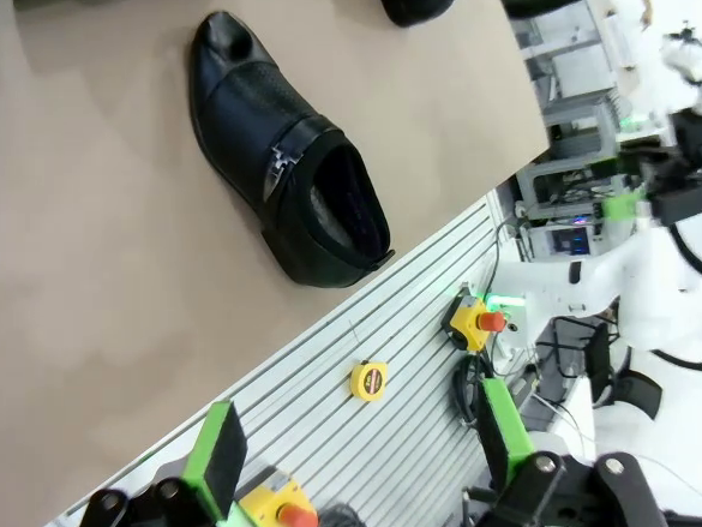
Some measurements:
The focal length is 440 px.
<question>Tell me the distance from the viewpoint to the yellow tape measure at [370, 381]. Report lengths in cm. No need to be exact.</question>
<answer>Roughly 64 centimeters from the viewpoint.</answer>
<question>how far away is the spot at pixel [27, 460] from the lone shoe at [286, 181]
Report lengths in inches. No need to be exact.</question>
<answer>It's about 12 inches.</answer>
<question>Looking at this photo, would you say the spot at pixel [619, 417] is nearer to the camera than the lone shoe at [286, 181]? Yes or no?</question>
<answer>no</answer>
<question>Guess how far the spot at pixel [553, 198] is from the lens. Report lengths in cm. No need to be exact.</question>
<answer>255 centimeters from the camera.</answer>
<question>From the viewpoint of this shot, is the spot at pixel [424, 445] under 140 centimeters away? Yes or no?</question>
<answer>yes</answer>
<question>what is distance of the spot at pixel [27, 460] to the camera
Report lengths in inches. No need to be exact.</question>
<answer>That's 9 inches.</answer>
